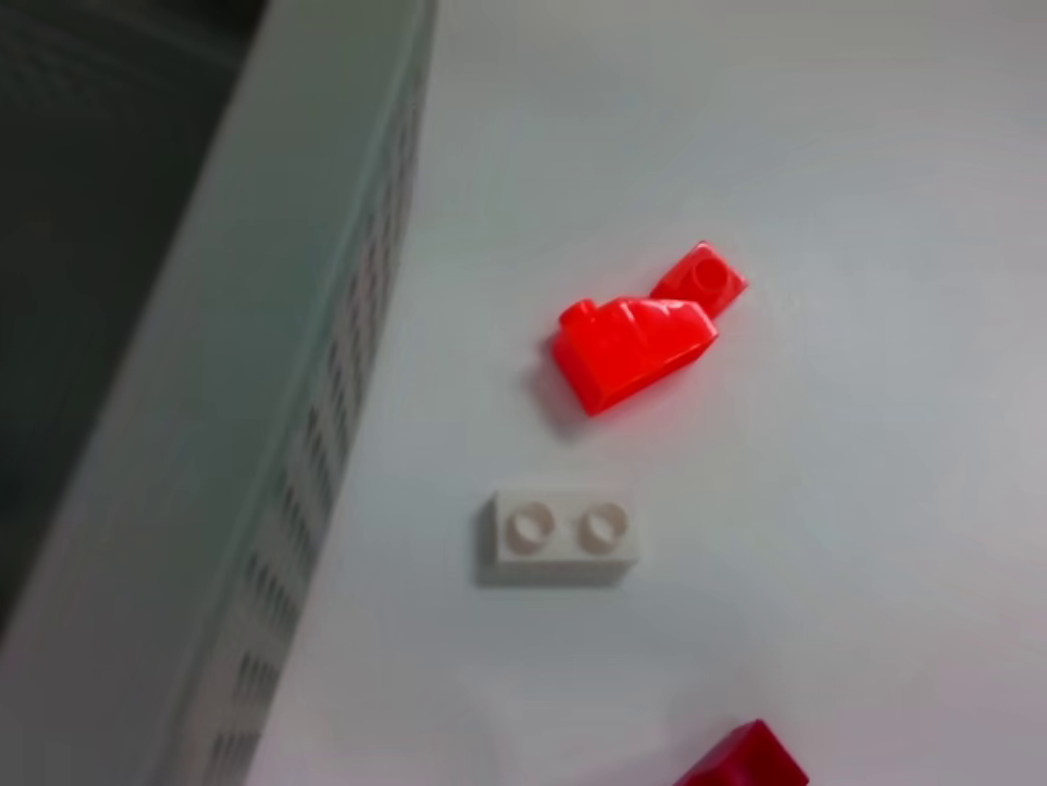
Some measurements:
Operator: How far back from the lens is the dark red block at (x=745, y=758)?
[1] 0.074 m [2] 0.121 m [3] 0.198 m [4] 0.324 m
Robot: [3]
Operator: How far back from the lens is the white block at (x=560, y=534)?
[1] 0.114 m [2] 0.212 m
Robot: [2]
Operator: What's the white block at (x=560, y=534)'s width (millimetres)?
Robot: 21 mm.
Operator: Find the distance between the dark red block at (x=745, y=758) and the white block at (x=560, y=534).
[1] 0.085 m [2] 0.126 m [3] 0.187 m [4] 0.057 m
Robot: [4]
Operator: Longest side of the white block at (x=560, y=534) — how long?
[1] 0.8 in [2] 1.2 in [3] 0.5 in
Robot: [2]
